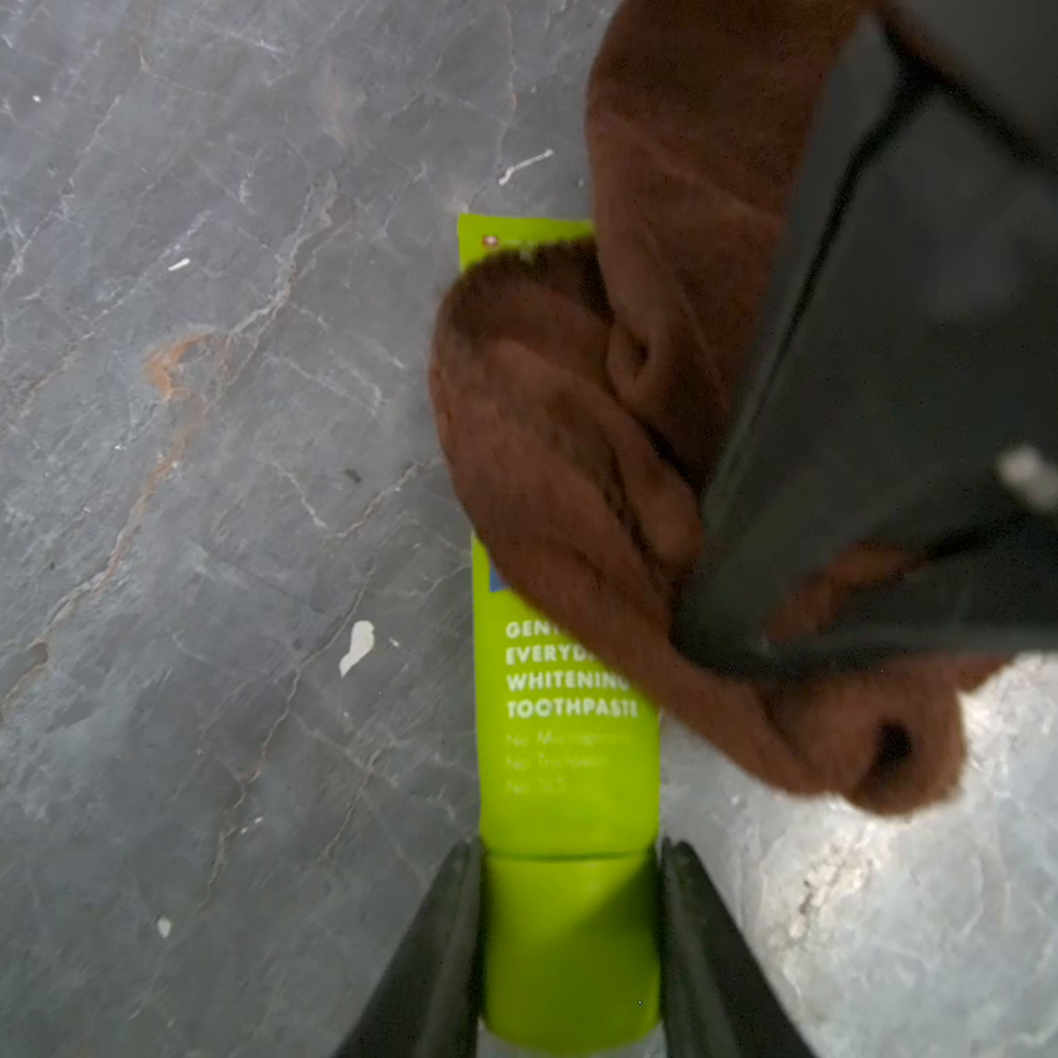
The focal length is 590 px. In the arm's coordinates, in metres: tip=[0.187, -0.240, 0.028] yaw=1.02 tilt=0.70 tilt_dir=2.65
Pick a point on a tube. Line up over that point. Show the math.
Tube: at (556, 778)
Spot straight below the gripper: (569, 869)
Gap right in the image ~ -0.001 m
Gap up in the image ~ 0.015 m
Image right, in the arm's axes = (cos(yaw), sin(yaw)) = (cos(1.02), sin(1.02)) = (0.523, 0.852)
Image up, in the arm's axes = (-sin(yaw), cos(yaw)) = (-0.852, 0.523)
Move = gap right * image right + gap up * image up = -0.001 * (0.523, 0.852) + 0.015 * (-0.852, 0.523) = (-0.013, 0.007) m
New position = tip + move = (0.187, -0.240) + (-0.013, 0.007) = (0.174, -0.233) m
Distance to move = sqrt((-0.013)**2 + 0.007**2) = 0.015 m
Lined up before the move (within 0.02 m)? 0.015 < 0.02, so yes
